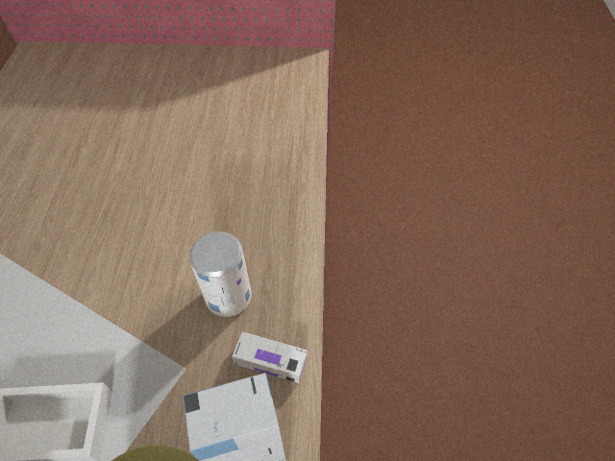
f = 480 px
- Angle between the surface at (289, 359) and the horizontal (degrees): 0
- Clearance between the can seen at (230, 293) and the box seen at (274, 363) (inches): 1.5
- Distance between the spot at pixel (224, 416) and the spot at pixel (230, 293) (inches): 10.1
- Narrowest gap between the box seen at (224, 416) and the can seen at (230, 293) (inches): 6.7
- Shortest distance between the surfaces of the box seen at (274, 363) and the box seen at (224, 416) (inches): 2.7
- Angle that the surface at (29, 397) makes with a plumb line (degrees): 8
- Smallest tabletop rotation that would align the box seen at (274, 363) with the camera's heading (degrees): 73
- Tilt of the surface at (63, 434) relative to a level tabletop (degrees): 0
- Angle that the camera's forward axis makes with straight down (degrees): 35
